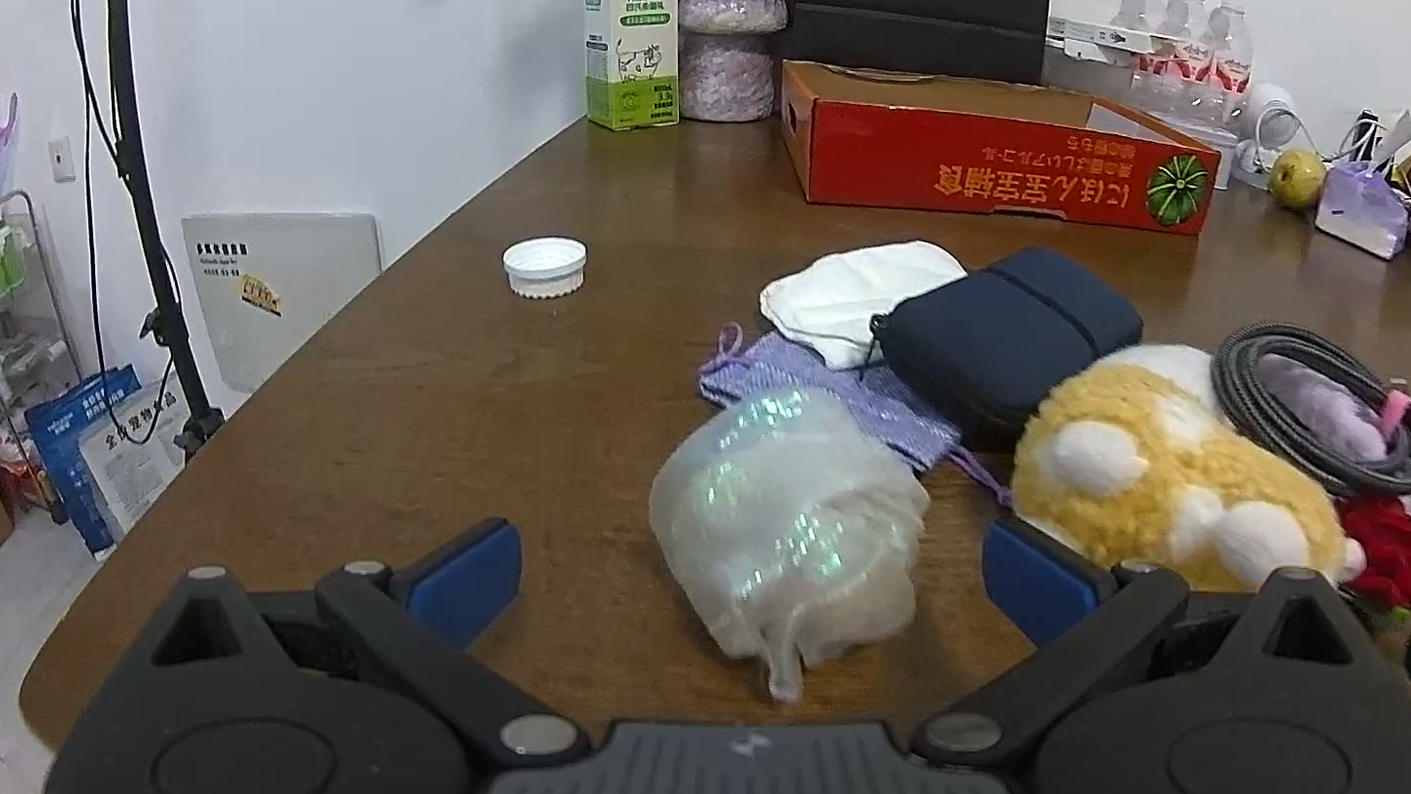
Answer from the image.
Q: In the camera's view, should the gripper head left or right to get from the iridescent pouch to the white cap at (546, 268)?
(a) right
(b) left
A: (b) left
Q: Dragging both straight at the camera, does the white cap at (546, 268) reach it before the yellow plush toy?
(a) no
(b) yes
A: (a) no
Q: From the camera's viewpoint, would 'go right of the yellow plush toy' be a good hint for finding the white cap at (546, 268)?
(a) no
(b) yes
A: (a) no
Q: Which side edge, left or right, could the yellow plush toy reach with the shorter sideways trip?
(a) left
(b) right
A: (b) right
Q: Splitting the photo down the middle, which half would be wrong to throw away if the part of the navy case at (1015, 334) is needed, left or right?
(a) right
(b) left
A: (a) right
